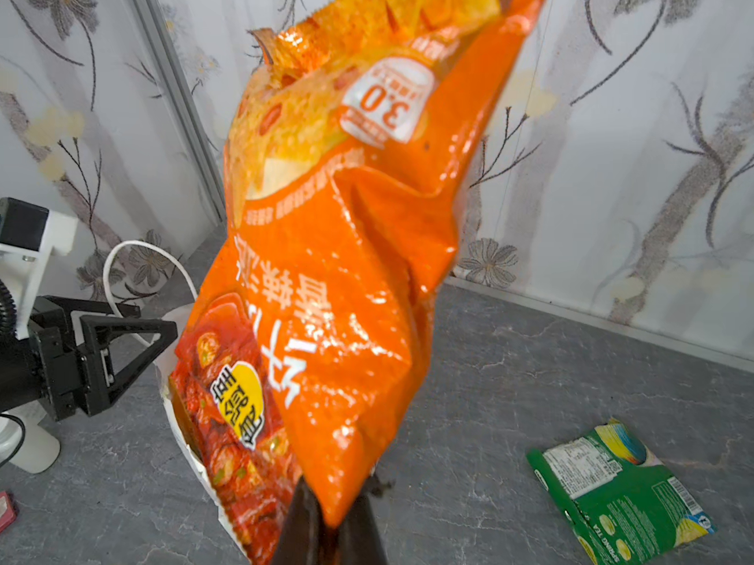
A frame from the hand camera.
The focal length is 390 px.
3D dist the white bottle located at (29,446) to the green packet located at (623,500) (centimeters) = 76
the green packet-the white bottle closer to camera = green packet
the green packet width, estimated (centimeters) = 13
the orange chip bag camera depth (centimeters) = 7
